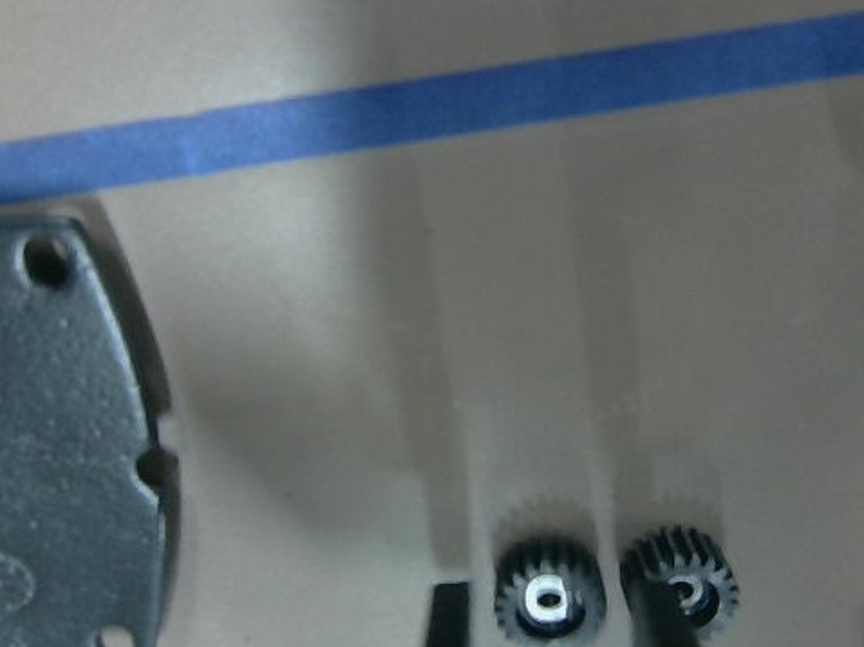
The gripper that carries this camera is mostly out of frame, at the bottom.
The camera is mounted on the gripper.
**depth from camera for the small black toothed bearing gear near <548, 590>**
Its depth is about 16.7 cm.

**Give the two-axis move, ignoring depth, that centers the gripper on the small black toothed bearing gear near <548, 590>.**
Move 0.0 cm left and 0.6 cm up.

